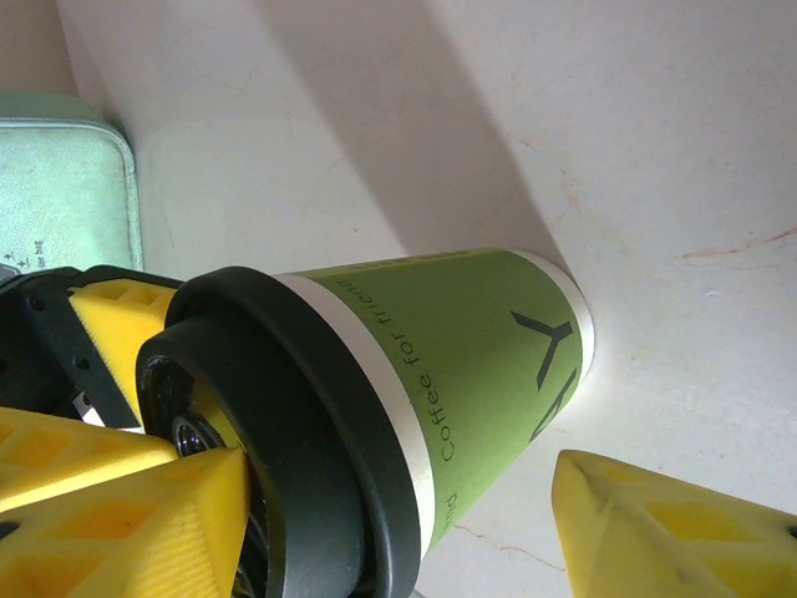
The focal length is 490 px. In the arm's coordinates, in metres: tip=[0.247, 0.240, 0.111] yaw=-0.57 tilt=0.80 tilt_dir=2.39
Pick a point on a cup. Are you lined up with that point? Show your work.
Cup: pixel (486, 338)
Where the gripper would land if it went straight down: (403, 474)
Offset right in the picture ≈ -0.008 m, after correcting for the viewing angle (in raw pixels, the point is right of the landing spot)
Offset up in the picture ≈ 0.015 m
Picture right, in the arm's axes = (cos(yaw), sin(yaw)) = (cos(-0.57), sin(-0.57)) = (0.842, -0.540)
Picture up, in the arm's axes = (-sin(yaw), cos(yaw)) = (0.540, 0.842)
Move = offset right × picture right + offset up × picture up = -0.008 × (0.842, -0.540) + 0.015 × (0.540, 0.842) = (0.001, 0.017) m
New position = tip + move = (0.247, 0.240) + (0.001, 0.017) = (0.248, 0.257) m
Distance to move = √(0.001² + 0.017²) = 0.017 m
Lined up (within 0.02 m)? 0.017 < 0.02, so yes
